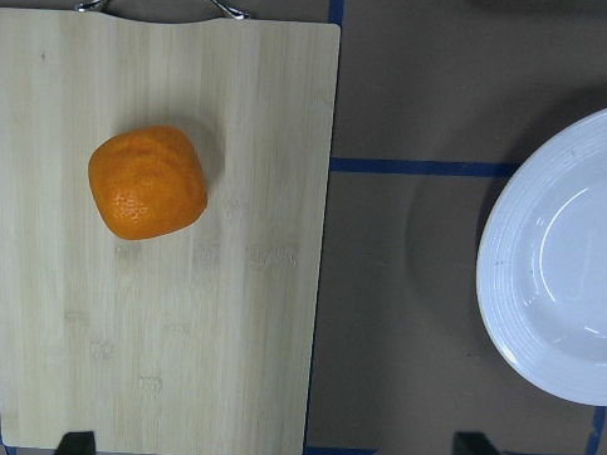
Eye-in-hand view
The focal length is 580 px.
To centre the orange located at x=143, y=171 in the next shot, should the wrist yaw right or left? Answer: left
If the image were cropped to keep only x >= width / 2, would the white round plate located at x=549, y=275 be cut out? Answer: no
